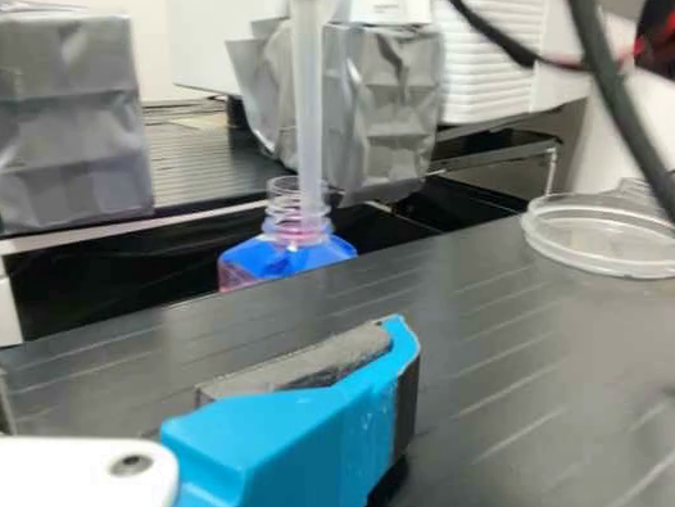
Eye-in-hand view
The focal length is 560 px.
[request] From the camera, how far is the point at (284, 239)?
A) 21.9 in
B) 12.6 in
[reply] B) 12.6 in
[request] Which one is more distant from the lens: the point at (637, 245) or the point at (445, 127)?
A) the point at (637, 245)
B) the point at (445, 127)
[reply] B) the point at (445, 127)
[request] I want to know how far the point at (538, 429) is from the point at (122, 380).
A) 5.5 in
B) 3.8 in
[reply] A) 5.5 in
[request] The point at (655, 103) is how far from the camera?
A) 26.3 in
B) 14.4 in
[reply] A) 26.3 in
